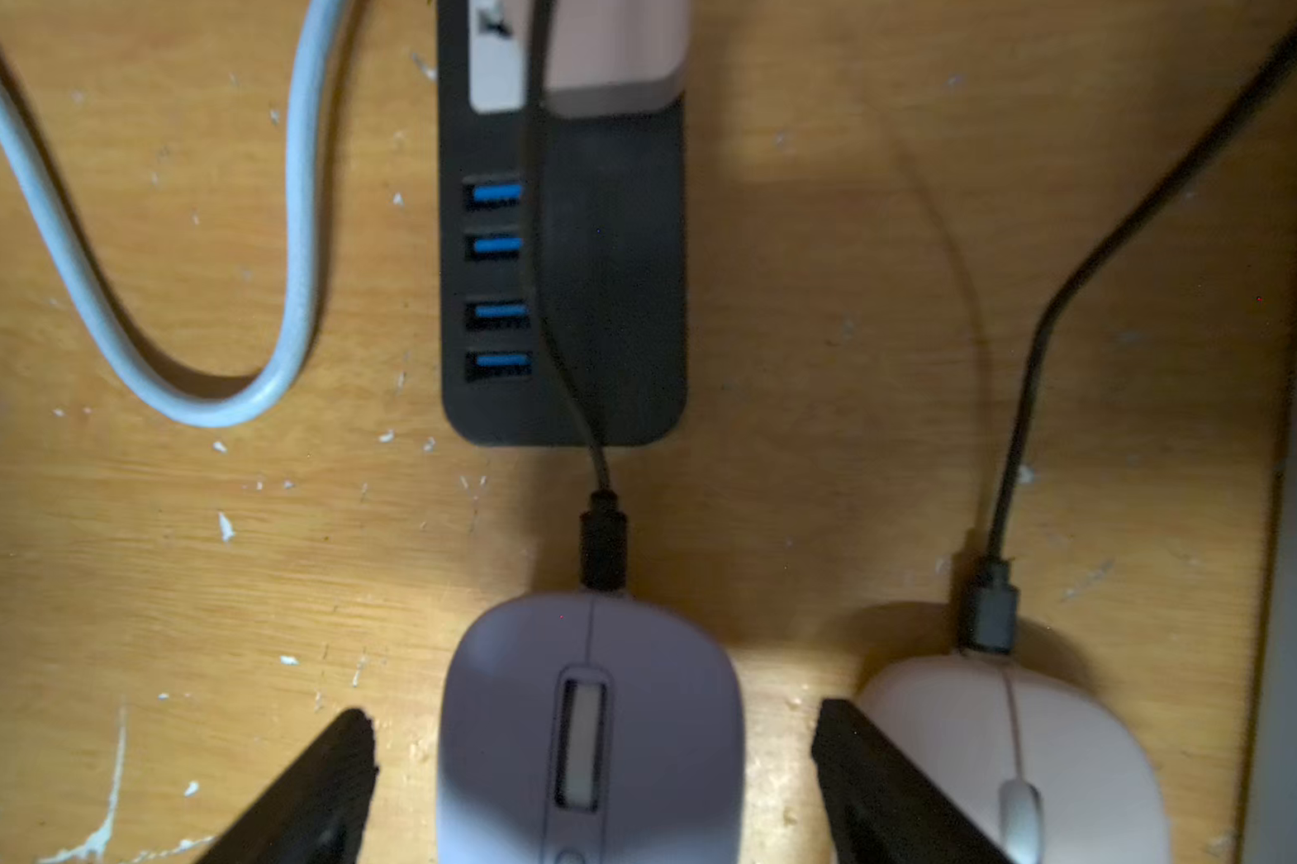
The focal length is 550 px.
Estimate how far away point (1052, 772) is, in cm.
10.3
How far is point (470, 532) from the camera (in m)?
0.14
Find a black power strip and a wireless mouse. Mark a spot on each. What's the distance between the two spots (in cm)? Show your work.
Black power strip: pixel (612, 280), depth ≈ 10.1 cm
Wireless mouse: pixel (591, 714), depth ≈ 9.7 cm
Difference across the image ≈ 7.2 cm
Depth difference = 10.1 - 9.7 = 0.4 cm
Distance = √(difference across the image² + depth difference²) = √(7.2² + 0.4²) = 7.2 cm
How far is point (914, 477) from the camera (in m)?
0.12
